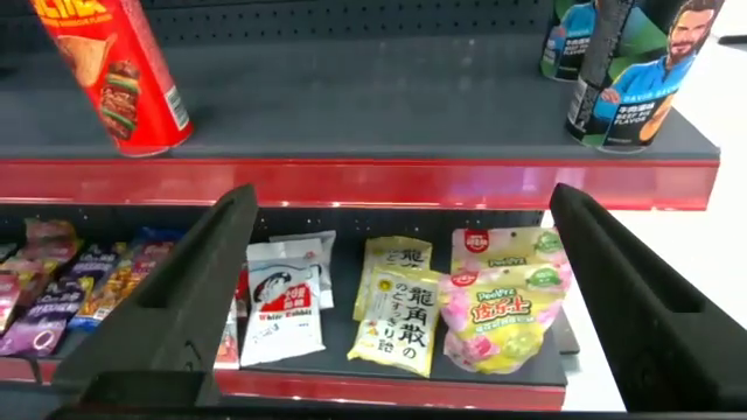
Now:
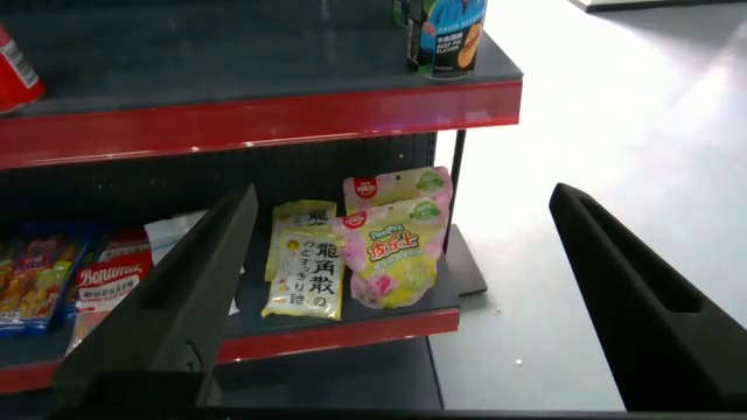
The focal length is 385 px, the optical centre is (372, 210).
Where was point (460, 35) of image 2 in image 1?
[651, 106]
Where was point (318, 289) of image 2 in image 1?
[408, 339]
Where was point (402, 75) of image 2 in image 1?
[564, 144]
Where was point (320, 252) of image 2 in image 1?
[413, 297]
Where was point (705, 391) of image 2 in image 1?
on the gripper
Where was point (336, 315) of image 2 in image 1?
[425, 371]
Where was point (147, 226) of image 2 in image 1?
[248, 247]
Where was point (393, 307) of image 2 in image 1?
[489, 373]
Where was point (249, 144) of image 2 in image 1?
[382, 204]
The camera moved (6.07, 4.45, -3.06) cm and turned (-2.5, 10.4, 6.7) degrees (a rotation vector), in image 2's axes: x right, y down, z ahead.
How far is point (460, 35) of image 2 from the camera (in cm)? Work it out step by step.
In image 1: (651, 106)
Lens distortion: small
Without the rotation = (651, 106) rotated by (2.5, -10.4, -6.7) degrees = (546, 74)
Shift in x = 546 - 460 = 86 px
Pixels from centre = 546 - 372 = 174 px
Depth = (focal length · move right - pixels from centre · move ahead) / shift = (385 · 6.07 - 174 · (-3.06)) / 86 = (2336.95 - (-532.44)) / 86 = 2869.39 / 86 = 33.4 cm
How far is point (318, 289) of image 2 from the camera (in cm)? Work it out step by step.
In image 1: (408, 339)
Lens distortion: small
Without the rotation = (408, 339) rotated by (2.5, -10.4, -6.7) degrees = (352, 319)
Shift in x = 352 - 318 = 34 px
Pixels from centre = 352 - 372 = -20 px
Depth = (focal length · move right - pixels from centre · move ahead) / shift = (385 · 6.07 - (-20) · (-3.06)) / 34 = (2336.95 - 61.2) / 34 = 2275.75 / 34 = 66.9 cm
